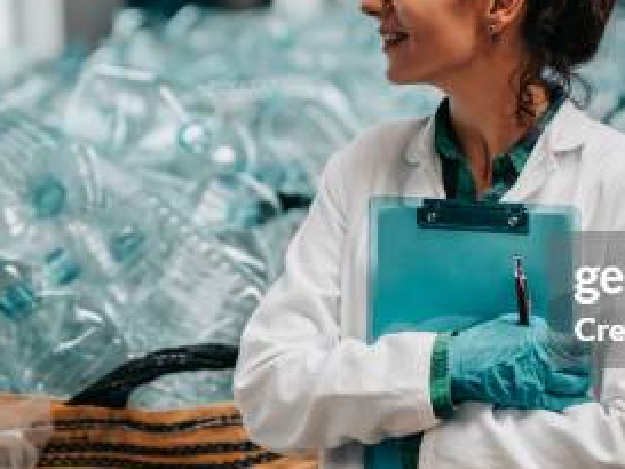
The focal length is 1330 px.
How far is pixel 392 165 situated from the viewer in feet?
4.09

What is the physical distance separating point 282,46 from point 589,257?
369cm

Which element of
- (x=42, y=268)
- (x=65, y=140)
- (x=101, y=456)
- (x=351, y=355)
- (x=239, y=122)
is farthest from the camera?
(x=239, y=122)

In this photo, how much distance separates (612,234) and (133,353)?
0.88 meters

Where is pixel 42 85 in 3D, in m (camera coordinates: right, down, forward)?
(-0.67, -0.37, 3.38)

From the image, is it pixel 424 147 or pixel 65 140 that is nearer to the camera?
pixel 424 147

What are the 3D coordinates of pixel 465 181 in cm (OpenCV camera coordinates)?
(14, -5, 123)

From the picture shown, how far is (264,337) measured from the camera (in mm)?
1173

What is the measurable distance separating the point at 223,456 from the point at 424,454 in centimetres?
45

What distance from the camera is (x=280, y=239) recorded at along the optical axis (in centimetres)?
208

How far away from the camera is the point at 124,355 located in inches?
71.9

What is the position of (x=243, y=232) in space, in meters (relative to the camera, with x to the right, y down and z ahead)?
(-0.10, 0.00, 2.05)

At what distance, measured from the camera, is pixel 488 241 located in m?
1.12

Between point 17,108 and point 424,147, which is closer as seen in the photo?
point 424,147

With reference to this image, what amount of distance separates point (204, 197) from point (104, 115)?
2.52ft

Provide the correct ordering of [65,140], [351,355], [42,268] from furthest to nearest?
[65,140], [42,268], [351,355]

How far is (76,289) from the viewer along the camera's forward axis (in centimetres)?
189

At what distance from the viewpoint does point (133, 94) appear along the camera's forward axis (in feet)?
9.42

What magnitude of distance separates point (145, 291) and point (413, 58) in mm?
840

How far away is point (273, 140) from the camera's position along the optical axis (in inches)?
111

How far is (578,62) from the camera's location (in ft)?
4.02

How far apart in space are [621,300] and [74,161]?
1387mm

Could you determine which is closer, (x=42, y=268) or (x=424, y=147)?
(x=424, y=147)
